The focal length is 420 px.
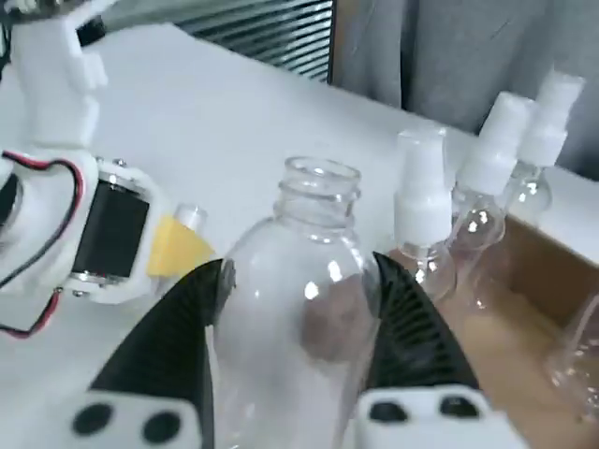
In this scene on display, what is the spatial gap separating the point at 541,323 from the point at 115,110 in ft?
1.514

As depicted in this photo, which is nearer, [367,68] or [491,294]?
[491,294]

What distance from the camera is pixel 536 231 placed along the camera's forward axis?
0.862 ft

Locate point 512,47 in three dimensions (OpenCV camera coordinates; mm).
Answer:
(179, -157, 373)

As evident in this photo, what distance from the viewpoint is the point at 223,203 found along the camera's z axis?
1.194ft

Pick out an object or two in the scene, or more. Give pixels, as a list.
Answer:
- uncapped clear bottle (298, 281)

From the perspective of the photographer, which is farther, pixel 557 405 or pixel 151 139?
pixel 151 139

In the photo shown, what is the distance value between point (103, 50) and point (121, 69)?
81 mm

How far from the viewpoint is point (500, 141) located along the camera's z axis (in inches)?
7.08

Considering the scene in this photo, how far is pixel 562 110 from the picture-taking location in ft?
0.652

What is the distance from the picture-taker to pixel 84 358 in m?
0.249

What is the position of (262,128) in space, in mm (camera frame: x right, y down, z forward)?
(-51, -106, 464)

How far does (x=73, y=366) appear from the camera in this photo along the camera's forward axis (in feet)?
0.805

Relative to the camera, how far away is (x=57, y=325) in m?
0.265

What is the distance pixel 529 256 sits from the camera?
27.4 centimetres

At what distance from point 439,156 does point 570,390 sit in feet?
0.610

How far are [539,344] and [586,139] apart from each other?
0.697ft
